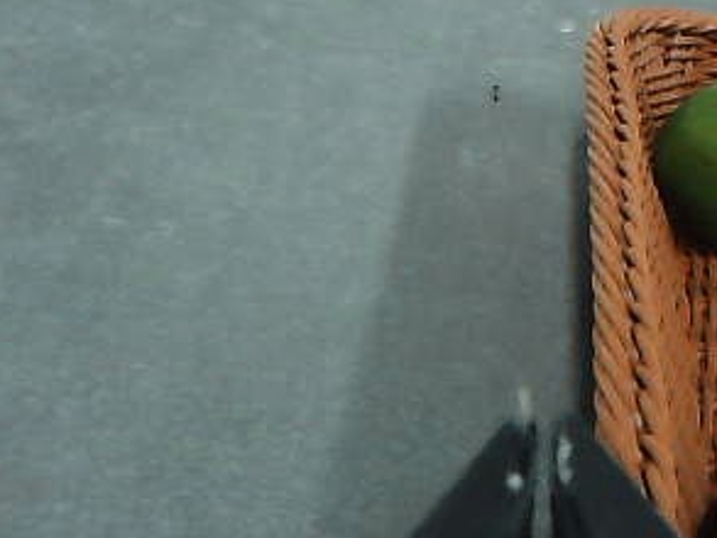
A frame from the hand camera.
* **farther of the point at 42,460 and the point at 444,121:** The point at 444,121
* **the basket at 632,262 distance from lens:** 25.7 centimeters
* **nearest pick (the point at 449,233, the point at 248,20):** The point at 449,233
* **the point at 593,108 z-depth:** 32.8 centimeters
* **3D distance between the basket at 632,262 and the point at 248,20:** 30.5 centimeters
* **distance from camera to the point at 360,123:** 43.9 centimeters
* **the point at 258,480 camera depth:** 28.8 centimeters
